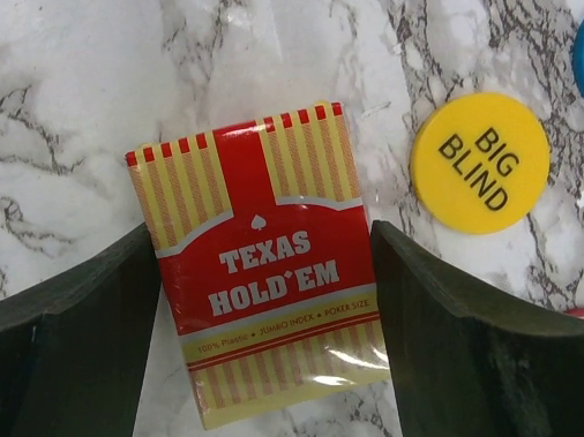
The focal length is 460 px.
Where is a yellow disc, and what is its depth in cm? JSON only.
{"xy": [480, 164], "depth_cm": 15.8}
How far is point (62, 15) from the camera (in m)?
0.143
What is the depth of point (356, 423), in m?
0.169
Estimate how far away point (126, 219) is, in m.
0.152
